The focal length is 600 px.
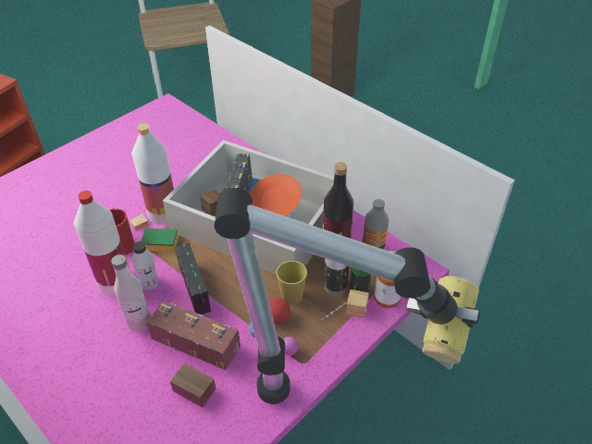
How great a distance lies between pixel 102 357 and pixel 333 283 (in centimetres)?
58.0

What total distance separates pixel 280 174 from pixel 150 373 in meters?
0.64

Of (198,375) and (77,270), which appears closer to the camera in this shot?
(198,375)

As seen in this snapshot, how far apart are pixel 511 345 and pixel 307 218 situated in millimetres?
1085

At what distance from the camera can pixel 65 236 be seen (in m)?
1.68

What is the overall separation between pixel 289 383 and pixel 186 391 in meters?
0.22

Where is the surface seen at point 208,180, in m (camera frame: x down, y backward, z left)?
(-0.122, -1.766, 0.259)

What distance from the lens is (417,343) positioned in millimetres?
2264

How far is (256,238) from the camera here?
1.51 meters

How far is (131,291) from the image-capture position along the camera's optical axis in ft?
4.43

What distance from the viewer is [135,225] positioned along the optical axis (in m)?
1.68

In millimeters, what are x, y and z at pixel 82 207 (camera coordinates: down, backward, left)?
(-32, -1345, 482)

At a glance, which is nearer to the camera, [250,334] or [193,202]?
[250,334]

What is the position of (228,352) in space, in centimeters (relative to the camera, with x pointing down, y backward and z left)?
(29.7, -134.9, 15.4)

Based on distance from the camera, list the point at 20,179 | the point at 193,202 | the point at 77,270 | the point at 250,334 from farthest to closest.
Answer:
1. the point at 20,179
2. the point at 193,202
3. the point at 77,270
4. the point at 250,334

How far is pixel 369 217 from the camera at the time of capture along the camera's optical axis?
1.52 meters

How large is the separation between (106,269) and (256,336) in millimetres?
497

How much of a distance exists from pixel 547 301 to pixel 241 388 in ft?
5.18

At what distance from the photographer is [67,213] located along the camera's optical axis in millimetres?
1744

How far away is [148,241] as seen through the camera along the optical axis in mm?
1616

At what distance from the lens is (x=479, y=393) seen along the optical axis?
2.14m

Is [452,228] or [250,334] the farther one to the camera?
[452,228]

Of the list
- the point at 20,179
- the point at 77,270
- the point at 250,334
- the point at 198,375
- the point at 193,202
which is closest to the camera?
the point at 198,375
